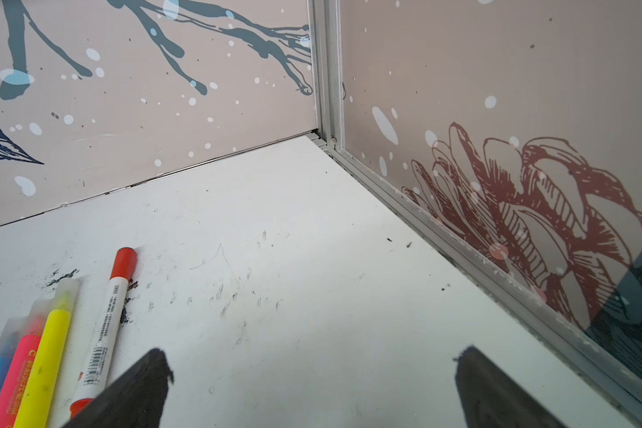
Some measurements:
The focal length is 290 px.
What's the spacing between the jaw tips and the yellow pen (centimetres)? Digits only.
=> 21.6
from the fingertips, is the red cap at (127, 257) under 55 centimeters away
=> Yes.
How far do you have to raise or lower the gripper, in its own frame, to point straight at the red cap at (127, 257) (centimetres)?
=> 9.7 down
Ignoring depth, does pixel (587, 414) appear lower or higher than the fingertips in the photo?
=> Lower.
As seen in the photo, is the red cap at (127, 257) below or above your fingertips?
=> Above.
